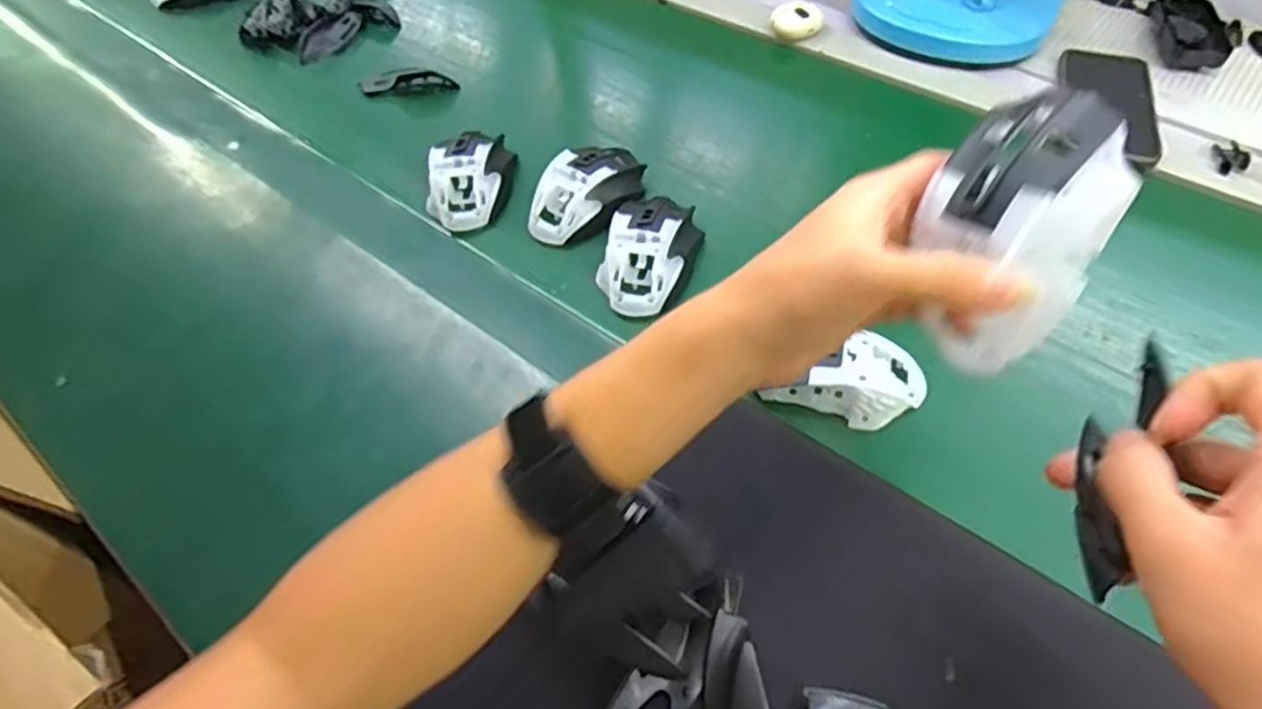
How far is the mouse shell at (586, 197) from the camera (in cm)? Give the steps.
Endpoints: (529, 234), (628, 150)
Actual size ≈ 10.7 cm
Apparent size = √((628 − 529)² + (234 − 150)²) = 130 px
Focal length ≈ 710 px
Distance = focal length × actual size ÷ apparent size = 710 × 10.7 ÷ 130 = 58.4 cm
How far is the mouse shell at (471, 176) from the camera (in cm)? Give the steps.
Endpoints: (471, 130), (471, 232)
Actual size ≈ 8.6 cm
Apparent size = 232 − 130 = 102 px
Distance = focal length × actual size ÷ apparent size = 710 × 8.6 ÷ 102 = 59.9 cm
